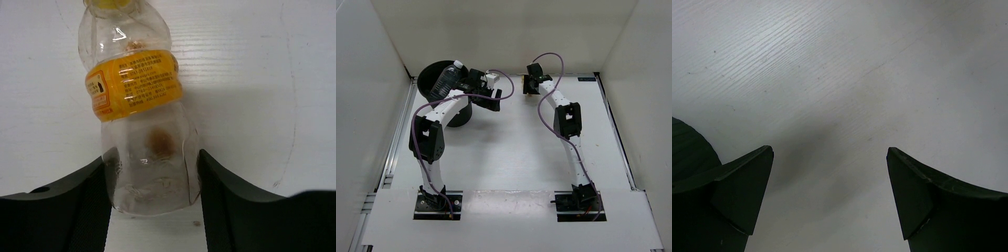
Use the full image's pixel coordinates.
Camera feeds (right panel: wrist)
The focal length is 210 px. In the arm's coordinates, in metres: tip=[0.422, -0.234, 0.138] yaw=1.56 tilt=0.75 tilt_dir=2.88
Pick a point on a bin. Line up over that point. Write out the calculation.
Bin: at (685, 150)
Where the gripper would land: (811, 125)
Gap right in the image ≈ -0.135 m
Gap up in the image ≈ -0.015 m
Image right, in the arm's axes = (cos(yaw), sin(yaw)) = (cos(1.56), sin(1.56)) = (0.011, 1.000)
Image up, in the arm's axes = (-sin(yaw), cos(yaw)) = (-1.000, 0.011)
Move = gap right · image right + gap up · image up = -0.135 · (0.011, 1.000) + (-0.015) · (-1.000, 0.011) = (0.014, -0.135) m
Goal = tip + move = (0.422, -0.234) + (0.014, -0.135) = (0.436, -0.369) m
Distance to move = √(0.014² + (-0.135)²) = 0.136 m
Already lined up (within 0.02 m)? 0.136 ≥ 0.02, so no
